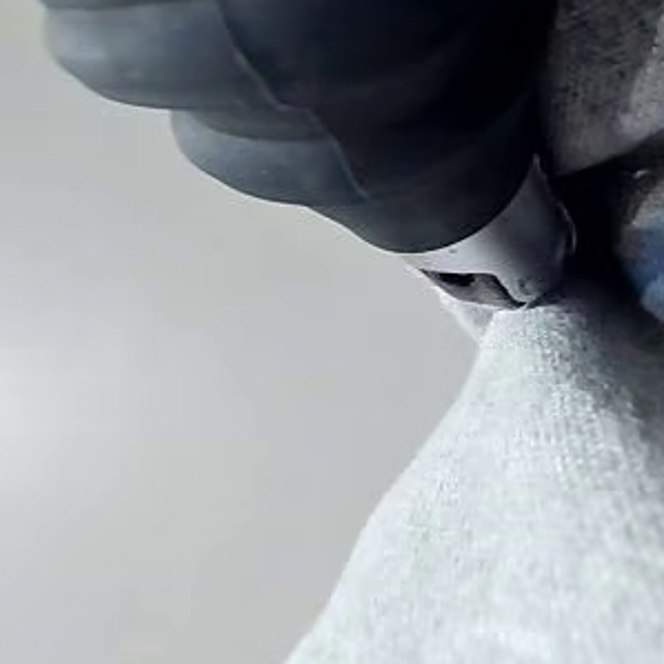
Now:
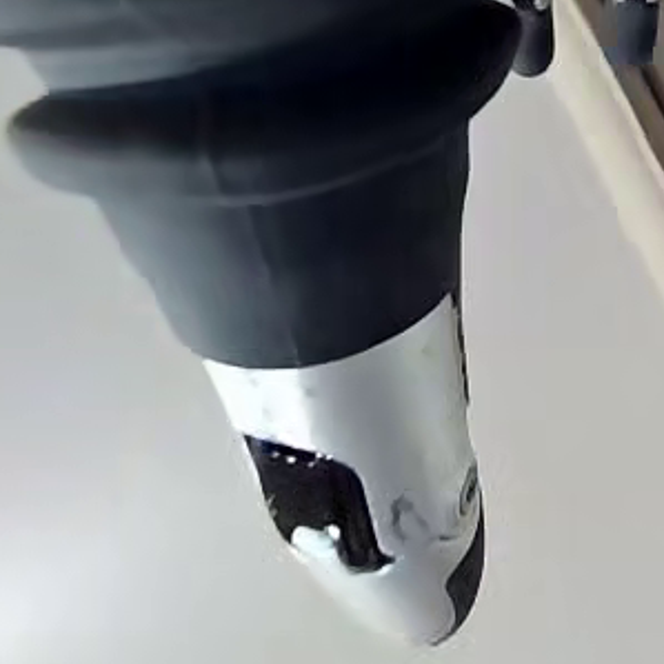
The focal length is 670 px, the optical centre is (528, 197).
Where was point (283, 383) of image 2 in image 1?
moved
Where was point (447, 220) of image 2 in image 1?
on the gripper
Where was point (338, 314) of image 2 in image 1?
on the gripper
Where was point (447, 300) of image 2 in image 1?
on the gripper
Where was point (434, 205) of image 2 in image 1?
on the gripper
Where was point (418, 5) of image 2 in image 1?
on the gripper
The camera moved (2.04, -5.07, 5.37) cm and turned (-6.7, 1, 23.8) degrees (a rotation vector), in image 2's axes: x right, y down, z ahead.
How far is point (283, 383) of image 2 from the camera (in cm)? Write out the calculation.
Match in image 1: it moved, so can't triangulate
Depth by eye ≈ 6.4 cm
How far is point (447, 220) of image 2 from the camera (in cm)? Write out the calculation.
Match in image 1: it moves with the camera, so can't triangulate
Depth by eye ≈ 7.0 cm
